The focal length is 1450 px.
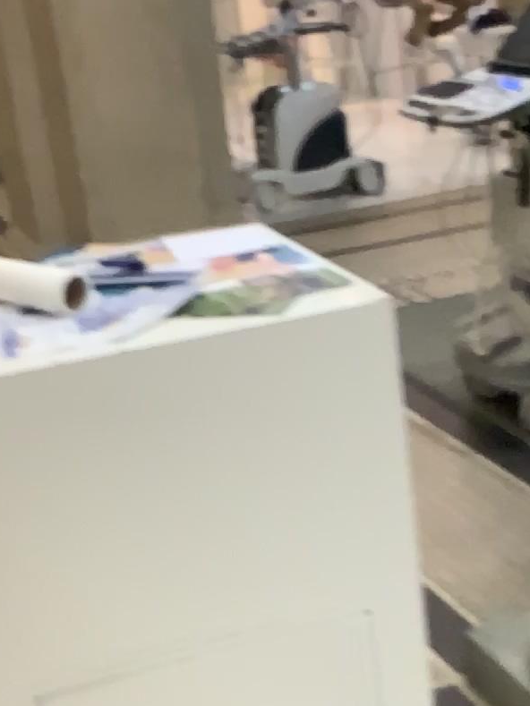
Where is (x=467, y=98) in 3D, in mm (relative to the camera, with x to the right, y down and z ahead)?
(539, -671, 3898)

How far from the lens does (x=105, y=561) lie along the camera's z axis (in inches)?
69.9

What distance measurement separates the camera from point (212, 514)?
1802 mm

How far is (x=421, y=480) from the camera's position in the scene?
3793 mm

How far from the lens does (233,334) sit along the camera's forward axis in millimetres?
1752

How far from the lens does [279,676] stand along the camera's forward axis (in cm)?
188

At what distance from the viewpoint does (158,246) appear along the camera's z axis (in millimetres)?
2172

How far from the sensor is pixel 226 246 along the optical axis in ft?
6.99

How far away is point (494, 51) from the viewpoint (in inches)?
160

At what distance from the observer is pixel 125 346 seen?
68.2 inches
